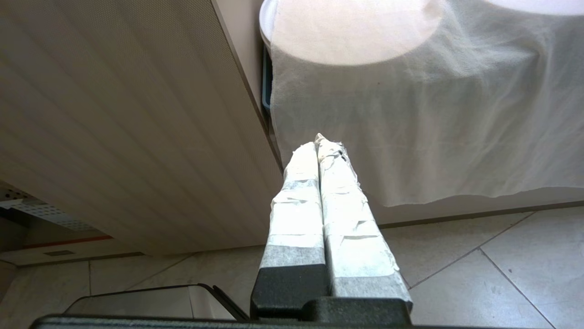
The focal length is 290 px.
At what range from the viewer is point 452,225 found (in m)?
0.659

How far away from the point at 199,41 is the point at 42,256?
829 millimetres

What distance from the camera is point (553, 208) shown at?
2.120 ft

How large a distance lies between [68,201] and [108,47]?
1.152ft

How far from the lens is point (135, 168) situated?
0.408 metres

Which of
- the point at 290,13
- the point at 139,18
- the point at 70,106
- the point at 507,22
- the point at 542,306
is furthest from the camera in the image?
the point at 542,306

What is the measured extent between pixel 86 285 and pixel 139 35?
2.593 feet

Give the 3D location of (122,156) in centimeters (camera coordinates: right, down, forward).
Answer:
(-22.6, -1.4, 38.2)

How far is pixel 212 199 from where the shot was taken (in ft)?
1.617

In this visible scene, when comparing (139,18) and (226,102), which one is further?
(226,102)

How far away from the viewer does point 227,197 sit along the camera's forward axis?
0.489m

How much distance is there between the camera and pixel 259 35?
40.0 cm

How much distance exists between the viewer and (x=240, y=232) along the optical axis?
2.037ft

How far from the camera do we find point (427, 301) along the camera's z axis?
1.915 feet

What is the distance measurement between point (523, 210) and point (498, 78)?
46.5 cm

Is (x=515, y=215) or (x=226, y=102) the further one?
(x=515, y=215)

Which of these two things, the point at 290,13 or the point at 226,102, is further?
the point at 290,13

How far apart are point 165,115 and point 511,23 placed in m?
0.406

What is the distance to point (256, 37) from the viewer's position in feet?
1.242

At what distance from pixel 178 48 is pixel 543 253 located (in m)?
0.766

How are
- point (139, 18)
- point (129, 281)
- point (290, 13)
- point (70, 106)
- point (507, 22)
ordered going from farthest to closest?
point (129, 281) > point (290, 13) > point (507, 22) > point (70, 106) > point (139, 18)

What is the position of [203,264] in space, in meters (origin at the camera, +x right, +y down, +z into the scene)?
(-0.226, 0.248, 0.732)

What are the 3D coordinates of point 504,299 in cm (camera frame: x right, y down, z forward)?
(41.4, 26.0, 56.2)
